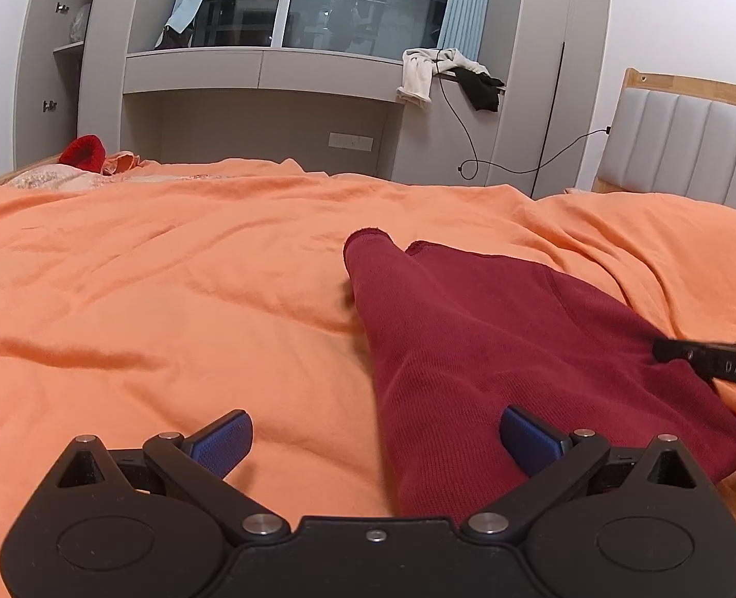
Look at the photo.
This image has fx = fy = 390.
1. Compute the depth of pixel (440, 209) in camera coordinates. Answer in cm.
57.1 centimetres
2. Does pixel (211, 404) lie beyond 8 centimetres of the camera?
Yes
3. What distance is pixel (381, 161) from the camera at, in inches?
80.0 inches
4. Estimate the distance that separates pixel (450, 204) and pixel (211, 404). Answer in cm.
49.6 centimetres
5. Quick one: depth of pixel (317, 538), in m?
0.056 metres
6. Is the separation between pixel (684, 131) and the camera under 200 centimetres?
Yes
